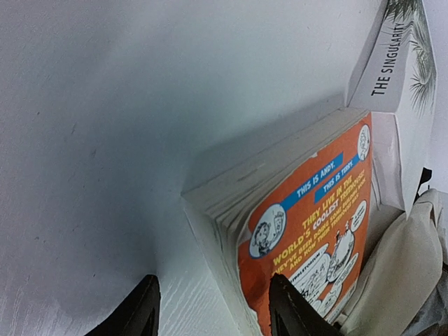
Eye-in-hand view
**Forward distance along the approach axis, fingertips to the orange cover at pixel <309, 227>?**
approx. 0.022 m

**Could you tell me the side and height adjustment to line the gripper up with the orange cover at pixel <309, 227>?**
right: 0.044 m / up: 0.013 m

